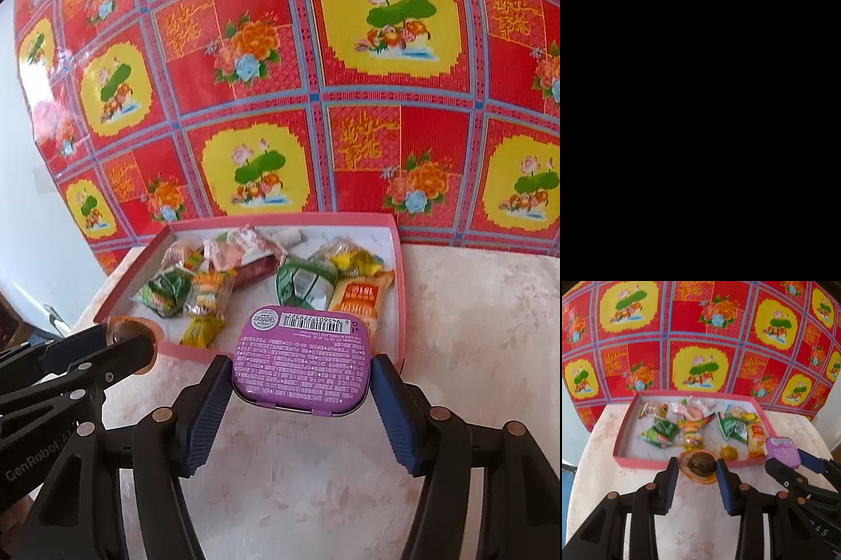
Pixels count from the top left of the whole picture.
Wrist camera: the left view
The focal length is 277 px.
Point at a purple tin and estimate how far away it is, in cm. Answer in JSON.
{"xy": [302, 360], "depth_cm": 10.9}
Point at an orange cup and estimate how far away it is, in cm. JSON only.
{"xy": [132, 330], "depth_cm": 13.9}
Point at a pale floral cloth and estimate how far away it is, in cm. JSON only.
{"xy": [506, 369], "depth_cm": 16.2}
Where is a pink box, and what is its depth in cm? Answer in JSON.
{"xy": [402, 300], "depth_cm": 18.8}
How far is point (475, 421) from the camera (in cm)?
14.3
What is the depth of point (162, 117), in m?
0.223
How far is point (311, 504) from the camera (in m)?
0.126
